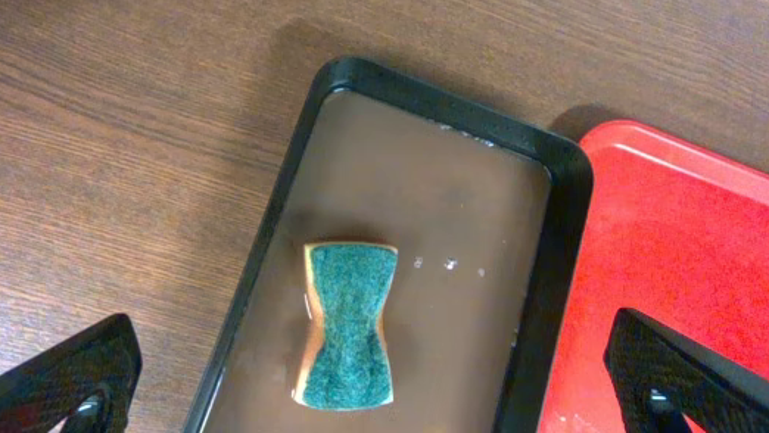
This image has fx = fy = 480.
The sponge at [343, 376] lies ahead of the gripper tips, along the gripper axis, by 11 centimeters.
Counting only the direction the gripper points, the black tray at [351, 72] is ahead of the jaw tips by 23 centimeters.
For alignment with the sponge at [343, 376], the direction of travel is left.
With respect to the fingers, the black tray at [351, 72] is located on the left.
